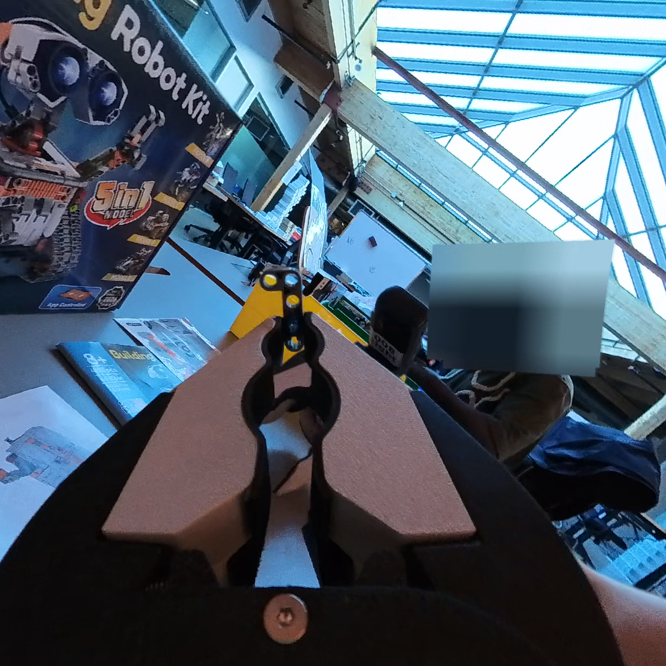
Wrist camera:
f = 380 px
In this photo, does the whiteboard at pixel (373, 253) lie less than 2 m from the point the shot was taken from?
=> Nope.
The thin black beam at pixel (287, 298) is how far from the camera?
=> Its depth is about 0.143 m.
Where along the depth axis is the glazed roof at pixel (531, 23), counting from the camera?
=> Looks like 5.149 m.
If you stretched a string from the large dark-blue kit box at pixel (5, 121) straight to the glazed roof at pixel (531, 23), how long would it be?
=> That's roughly 6.654 m.
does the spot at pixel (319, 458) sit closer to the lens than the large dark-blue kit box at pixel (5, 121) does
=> Yep.
